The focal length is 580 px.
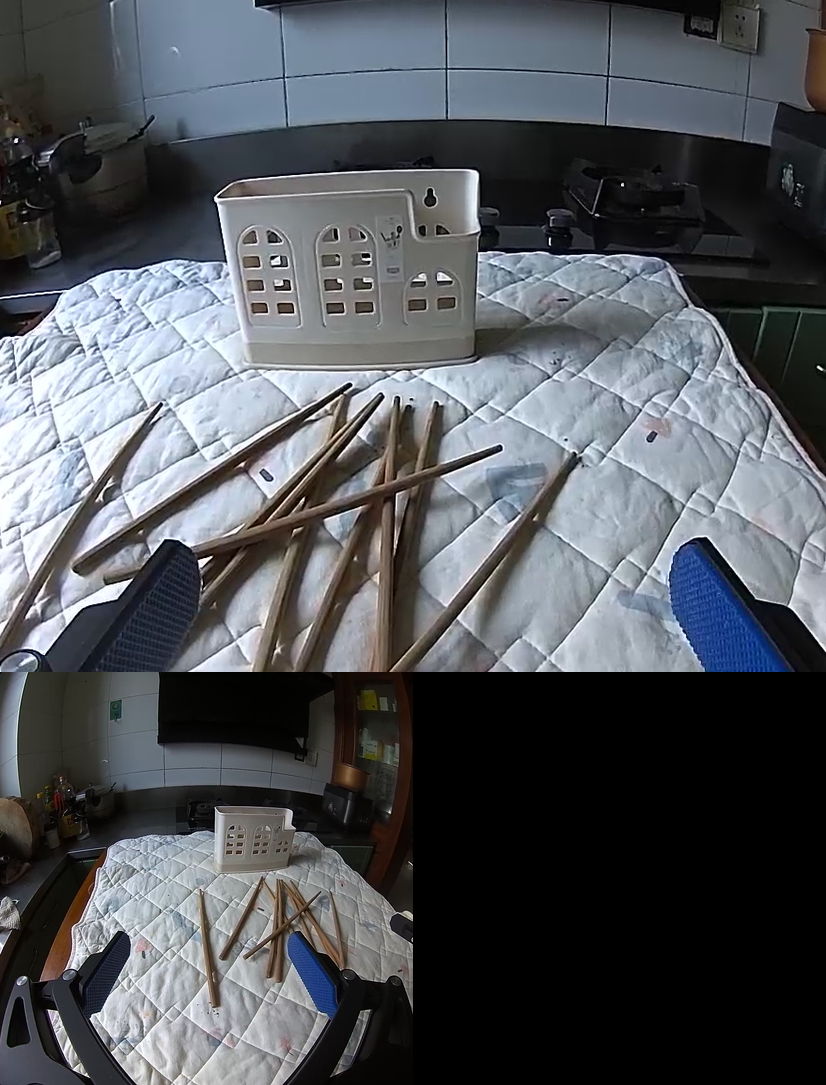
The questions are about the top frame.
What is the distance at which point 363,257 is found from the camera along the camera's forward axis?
0.423 meters

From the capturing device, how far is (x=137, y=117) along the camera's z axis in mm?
1139

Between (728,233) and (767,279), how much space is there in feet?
0.622

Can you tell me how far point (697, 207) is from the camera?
0.870m

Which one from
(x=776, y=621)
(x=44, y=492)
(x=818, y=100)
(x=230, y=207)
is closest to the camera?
(x=776, y=621)

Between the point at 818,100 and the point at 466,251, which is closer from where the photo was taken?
the point at 466,251

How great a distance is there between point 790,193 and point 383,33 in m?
0.823

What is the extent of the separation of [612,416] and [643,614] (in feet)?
0.560

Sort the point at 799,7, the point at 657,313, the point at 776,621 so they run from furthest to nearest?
the point at 799,7
the point at 657,313
the point at 776,621

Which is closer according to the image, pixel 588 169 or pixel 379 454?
pixel 379 454

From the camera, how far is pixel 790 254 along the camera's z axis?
78.6cm

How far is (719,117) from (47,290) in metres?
1.330

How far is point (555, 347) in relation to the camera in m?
0.480

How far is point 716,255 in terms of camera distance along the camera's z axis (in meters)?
0.761

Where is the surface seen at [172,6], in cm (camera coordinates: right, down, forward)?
(-51.6, -71.7, 102.2)

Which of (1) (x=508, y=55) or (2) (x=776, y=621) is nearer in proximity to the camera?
(2) (x=776, y=621)

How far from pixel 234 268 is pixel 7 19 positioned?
119.1 cm

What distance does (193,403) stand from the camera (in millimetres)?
425

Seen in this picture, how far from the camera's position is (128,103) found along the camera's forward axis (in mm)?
1123

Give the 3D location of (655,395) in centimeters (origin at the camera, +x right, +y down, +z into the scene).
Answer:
(18.5, 4.3, 41.3)

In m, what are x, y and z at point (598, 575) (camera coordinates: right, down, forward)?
(0.096, 0.123, 0.271)

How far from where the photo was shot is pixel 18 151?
832 millimetres

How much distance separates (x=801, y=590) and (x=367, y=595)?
9.31 inches
